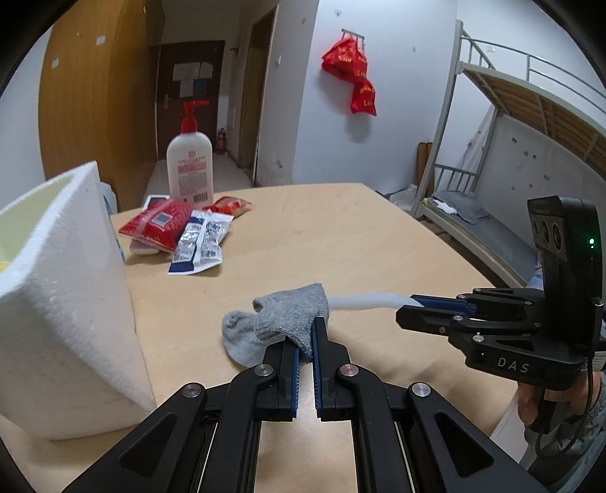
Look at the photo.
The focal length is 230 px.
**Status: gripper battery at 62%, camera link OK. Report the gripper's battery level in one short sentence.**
The gripper battery is at 62%.

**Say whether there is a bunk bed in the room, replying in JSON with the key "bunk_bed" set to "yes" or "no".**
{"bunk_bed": "yes"}

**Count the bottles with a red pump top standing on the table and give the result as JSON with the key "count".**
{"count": 1}

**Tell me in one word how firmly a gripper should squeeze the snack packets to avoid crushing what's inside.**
Gently

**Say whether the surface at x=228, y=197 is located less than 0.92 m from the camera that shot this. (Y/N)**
Y

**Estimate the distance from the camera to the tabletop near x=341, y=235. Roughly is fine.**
0.39 m

